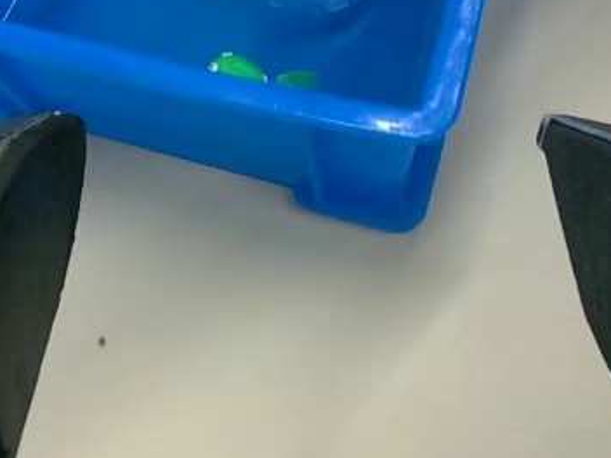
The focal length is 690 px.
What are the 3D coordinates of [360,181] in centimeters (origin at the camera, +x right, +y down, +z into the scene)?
(1.7, -1.6, 22.5)

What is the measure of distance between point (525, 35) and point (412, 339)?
13.5cm

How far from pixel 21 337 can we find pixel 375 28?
0.711ft

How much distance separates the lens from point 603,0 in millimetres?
285

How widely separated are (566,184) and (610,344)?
2.2cm

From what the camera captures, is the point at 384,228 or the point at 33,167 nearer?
the point at 33,167

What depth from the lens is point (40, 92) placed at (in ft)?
0.768

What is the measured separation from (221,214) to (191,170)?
2.2 centimetres

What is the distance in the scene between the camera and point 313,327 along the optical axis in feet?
0.793

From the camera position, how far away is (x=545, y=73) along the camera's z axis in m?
0.271

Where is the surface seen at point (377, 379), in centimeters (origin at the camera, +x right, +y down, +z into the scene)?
(2.3, 4.9, 23.3)

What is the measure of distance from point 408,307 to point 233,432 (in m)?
0.072

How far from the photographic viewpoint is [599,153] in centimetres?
8.5

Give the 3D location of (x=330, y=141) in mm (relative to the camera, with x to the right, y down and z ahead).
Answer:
(7, -26, 202)

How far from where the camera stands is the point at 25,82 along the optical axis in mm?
228

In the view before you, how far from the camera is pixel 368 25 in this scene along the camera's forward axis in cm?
26.1

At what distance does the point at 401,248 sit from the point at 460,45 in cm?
8.2

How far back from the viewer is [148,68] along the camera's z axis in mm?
193

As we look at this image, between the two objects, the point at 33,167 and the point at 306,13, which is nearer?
the point at 33,167

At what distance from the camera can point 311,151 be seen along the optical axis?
0.206 meters
